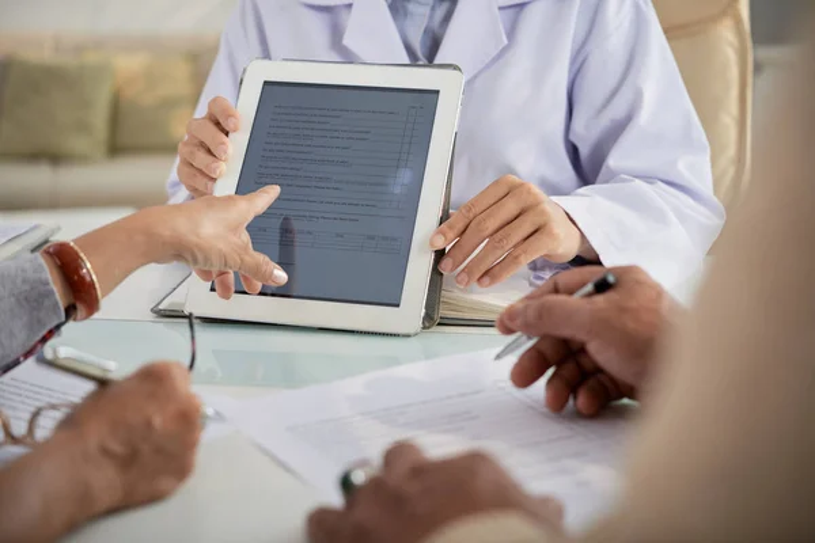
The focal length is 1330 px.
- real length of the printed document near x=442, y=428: 28.8 centimeters
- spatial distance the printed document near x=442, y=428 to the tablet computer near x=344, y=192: 33.0 centimeters
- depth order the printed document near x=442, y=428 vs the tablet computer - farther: the tablet computer
